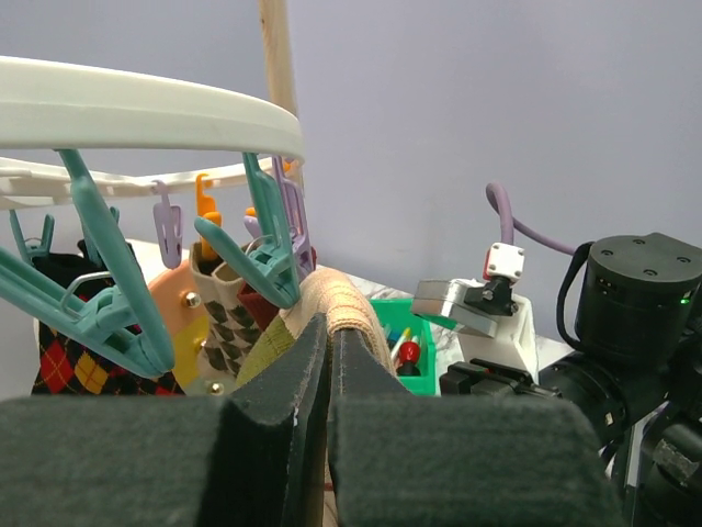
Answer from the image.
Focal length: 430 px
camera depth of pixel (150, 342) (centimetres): 12.0
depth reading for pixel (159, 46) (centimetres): 86.8
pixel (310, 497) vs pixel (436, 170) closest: pixel (310, 497)
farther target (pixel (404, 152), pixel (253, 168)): pixel (404, 152)
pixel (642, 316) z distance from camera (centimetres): 24.3
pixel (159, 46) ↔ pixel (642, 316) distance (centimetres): 96.8
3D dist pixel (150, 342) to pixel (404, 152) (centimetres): 78.6
